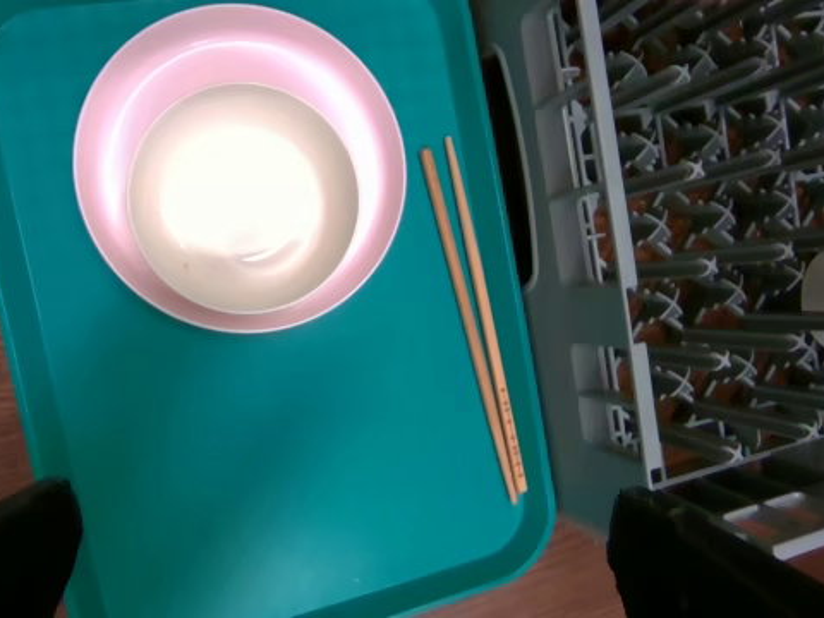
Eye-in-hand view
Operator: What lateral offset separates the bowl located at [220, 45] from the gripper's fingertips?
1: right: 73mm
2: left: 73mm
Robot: 2: left: 73mm
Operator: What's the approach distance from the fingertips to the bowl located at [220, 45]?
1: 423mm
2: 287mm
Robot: 2: 287mm
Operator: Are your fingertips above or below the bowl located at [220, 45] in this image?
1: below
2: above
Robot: 1: below
